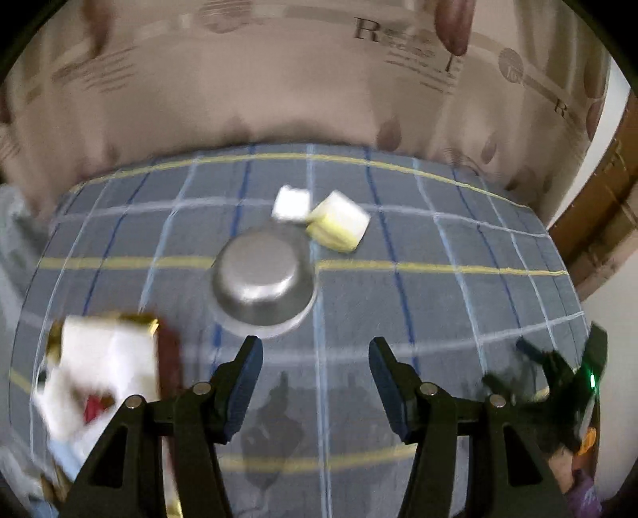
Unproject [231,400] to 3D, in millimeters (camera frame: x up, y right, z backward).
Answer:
(-43, -28, -72)

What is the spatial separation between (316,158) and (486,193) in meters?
0.40

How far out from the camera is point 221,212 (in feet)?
1.06

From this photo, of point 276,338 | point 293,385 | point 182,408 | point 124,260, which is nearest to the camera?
point 182,408

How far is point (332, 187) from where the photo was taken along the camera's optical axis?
0.37 meters

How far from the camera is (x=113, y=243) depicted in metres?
0.28

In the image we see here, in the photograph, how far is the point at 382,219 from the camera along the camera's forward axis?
349mm

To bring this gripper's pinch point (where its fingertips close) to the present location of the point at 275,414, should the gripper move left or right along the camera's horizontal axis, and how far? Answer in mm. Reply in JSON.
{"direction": "left", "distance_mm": 37}

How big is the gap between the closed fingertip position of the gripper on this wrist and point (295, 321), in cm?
12.4

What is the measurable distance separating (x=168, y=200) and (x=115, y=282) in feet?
0.51

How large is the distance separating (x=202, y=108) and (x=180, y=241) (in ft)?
0.75

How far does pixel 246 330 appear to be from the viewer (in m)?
0.24

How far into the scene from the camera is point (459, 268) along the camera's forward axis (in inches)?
12.57

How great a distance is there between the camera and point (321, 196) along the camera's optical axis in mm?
360

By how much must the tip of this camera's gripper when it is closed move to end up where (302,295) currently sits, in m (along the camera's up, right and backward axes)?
(0.014, -0.012, -0.121)

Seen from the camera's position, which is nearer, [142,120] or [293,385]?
[293,385]

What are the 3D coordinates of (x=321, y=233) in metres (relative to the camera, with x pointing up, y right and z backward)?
(0.051, 0.008, -0.302)

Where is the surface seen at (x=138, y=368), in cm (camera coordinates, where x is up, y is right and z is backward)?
(-8.3, -15.7, -16.4)

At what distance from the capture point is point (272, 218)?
0.33 metres

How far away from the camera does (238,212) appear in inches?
12.79

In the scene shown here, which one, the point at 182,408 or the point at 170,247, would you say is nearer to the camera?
the point at 182,408

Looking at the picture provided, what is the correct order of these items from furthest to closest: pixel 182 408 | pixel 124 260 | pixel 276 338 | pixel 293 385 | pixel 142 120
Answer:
pixel 142 120, pixel 124 260, pixel 276 338, pixel 293 385, pixel 182 408

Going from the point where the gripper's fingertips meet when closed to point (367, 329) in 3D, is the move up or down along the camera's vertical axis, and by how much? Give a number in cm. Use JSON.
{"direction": "down", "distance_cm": 2.5}

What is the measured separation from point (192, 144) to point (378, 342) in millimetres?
451

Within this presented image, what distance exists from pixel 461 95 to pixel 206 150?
0.49 meters

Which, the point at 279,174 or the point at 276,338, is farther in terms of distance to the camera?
the point at 279,174

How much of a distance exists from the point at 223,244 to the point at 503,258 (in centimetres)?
46.3
